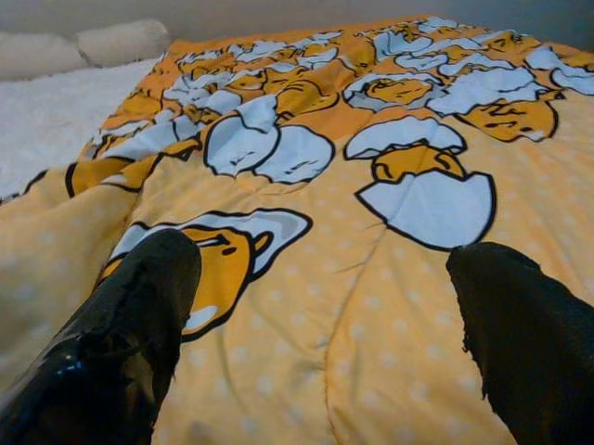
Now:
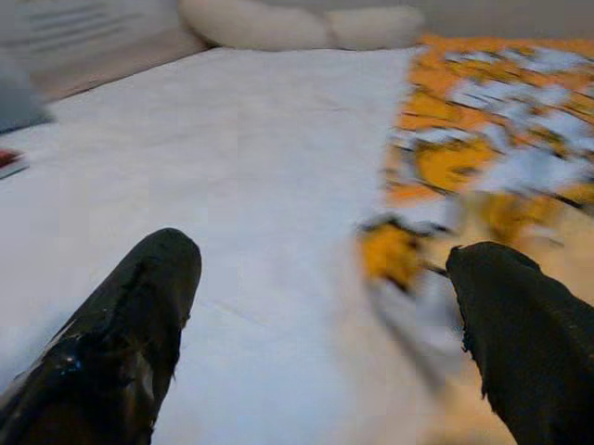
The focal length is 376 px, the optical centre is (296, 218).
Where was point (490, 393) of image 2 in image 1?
on the gripper
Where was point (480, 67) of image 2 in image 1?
[202, 64]
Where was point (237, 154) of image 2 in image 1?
out of view
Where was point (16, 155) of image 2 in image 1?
out of view
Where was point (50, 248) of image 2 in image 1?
out of view
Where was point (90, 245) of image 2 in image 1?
out of view
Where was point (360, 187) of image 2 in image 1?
hidden
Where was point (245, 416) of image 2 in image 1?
out of view
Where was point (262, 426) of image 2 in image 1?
out of view
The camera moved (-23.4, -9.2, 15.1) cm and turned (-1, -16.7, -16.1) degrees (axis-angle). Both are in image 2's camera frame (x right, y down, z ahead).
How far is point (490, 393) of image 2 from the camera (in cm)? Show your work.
In image 1: it moves with the camera, so can't triangulate
Depth by eye ≈ 8.3 cm
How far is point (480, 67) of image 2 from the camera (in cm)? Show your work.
In image 1: (202, 64)
Lens distortion: small
Without the rotation = (202, 64) rotated by (1, 16.7, 16.1) degrees = (359, 54)
Disparity in x = 359 − 480 = -121 px
Pixels from centre = 359 − 296 = 63 px
Depth = (focal length × move right − pixels from centre × move ahead) / disparity = (376 × (-23.4) − 63 × 15.1) / (-121) = (-8798.4 − 951.3) / (-121) = -9749.7 / (-121) = 80.6 cm
